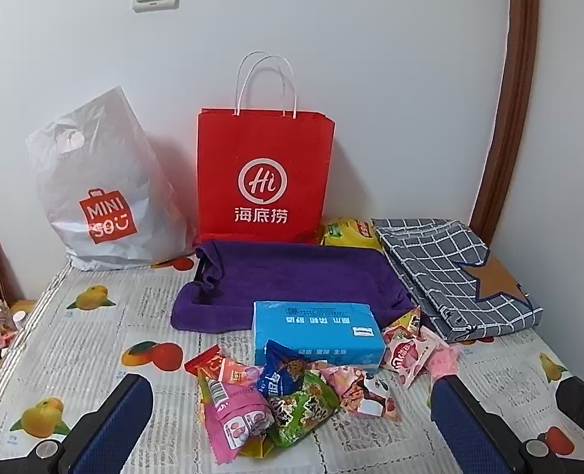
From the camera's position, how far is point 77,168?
44.2 centimetres

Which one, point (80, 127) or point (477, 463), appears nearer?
point (477, 463)

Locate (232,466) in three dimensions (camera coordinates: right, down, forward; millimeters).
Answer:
(-57, 214, 259)

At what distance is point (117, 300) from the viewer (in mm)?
475

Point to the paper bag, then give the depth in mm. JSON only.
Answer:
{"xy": [264, 175], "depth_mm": 574}

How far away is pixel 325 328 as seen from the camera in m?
0.382

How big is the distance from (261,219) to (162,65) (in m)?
0.361

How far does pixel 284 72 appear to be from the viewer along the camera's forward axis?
59.6 centimetres

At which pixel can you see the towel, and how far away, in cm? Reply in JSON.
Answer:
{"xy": [292, 278], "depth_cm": 58.0}

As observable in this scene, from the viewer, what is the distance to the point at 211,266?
56.8cm

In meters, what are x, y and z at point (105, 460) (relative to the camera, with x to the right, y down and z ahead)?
(-0.051, 0.058, 0.065)

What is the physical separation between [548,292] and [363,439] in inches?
22.81

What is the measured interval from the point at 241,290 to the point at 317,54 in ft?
1.534

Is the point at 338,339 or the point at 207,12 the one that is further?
the point at 207,12

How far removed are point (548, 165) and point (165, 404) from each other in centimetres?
84.3

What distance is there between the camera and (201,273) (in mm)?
536

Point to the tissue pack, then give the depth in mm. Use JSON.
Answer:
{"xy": [317, 336], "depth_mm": 369}

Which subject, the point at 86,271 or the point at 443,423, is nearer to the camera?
the point at 443,423

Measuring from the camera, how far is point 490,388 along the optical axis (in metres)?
0.369

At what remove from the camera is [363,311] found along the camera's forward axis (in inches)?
16.63
